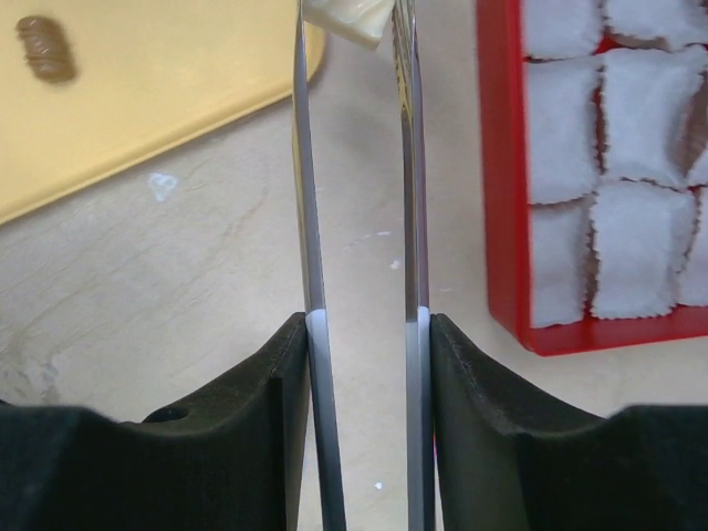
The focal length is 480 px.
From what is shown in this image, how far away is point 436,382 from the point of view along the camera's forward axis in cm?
11.5

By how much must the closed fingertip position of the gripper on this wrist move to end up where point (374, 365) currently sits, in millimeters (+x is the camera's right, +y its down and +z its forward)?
(9, 50, 177)

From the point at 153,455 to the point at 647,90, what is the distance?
0.328 metres

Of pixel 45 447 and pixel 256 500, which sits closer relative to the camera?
pixel 45 447

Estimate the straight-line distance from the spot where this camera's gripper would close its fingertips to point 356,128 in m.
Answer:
0.176

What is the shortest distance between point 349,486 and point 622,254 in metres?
0.247

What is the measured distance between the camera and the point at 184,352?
0.319 meters

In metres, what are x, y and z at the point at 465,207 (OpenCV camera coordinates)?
(0.072, -0.037, 0.306)

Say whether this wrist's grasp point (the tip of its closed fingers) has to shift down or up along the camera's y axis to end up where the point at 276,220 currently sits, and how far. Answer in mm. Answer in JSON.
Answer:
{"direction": "up", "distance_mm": 45}

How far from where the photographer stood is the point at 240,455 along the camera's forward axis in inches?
2.54

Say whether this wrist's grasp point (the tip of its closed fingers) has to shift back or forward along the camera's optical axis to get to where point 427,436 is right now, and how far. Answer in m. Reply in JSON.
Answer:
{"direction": "back", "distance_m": 0.029}

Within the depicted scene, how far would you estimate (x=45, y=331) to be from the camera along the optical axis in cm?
31.2

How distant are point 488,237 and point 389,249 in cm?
6.4

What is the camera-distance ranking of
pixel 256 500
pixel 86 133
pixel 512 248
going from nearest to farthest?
pixel 256 500, pixel 512 248, pixel 86 133

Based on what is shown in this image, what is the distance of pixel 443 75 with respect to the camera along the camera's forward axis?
0.289 metres

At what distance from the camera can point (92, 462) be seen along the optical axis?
1.47 inches

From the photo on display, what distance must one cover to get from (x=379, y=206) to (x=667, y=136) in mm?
182

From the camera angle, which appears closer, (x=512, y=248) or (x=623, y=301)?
(x=512, y=248)

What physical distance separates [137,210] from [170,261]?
0.118ft

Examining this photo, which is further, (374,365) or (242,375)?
(374,365)

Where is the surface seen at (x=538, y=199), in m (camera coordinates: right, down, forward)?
(0.114, -0.041, 0.291)

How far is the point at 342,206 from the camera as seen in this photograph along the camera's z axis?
11.93 inches

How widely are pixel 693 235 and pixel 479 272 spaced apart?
0.453 ft

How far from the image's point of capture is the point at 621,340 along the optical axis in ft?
0.919

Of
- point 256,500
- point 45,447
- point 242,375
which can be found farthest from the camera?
point 242,375

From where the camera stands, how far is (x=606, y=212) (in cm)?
29.4

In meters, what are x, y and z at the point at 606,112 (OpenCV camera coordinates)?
(0.151, -0.092, 0.281)
